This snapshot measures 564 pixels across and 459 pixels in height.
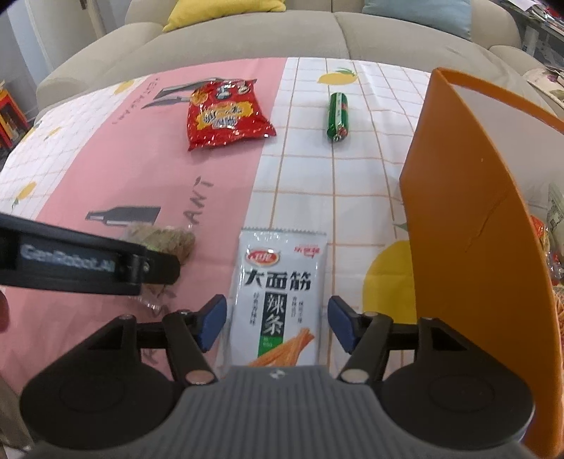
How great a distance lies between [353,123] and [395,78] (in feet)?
0.618

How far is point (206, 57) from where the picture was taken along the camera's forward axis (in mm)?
452

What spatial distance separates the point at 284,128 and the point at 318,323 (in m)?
0.208

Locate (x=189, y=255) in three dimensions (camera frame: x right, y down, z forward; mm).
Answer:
(-68, 13, 194)

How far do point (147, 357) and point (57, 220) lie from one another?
0.218 meters

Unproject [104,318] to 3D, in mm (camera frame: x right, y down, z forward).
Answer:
(-137, 63, 168)

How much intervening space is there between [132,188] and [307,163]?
0.180 metres

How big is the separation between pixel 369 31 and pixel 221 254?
2.321 ft

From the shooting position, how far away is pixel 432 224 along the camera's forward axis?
148 mm

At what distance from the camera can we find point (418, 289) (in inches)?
6.40

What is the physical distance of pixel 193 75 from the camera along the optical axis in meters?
0.397

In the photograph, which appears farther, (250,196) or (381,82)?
(381,82)

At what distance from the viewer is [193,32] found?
0.581 metres

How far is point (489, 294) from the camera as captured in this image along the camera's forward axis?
81 mm

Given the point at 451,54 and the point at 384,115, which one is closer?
the point at 384,115

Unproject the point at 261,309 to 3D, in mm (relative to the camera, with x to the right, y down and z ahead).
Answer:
(-11, 45, 161)

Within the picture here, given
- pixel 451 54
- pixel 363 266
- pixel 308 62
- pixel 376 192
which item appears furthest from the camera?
pixel 451 54

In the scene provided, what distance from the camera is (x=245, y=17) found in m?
0.601

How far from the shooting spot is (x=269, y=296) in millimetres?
164

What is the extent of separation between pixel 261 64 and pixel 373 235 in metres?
0.373

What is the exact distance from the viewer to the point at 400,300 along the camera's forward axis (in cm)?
16.5

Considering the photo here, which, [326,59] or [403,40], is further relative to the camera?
[403,40]

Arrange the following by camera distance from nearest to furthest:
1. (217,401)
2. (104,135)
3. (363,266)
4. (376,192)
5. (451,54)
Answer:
(217,401)
(363,266)
(376,192)
(104,135)
(451,54)
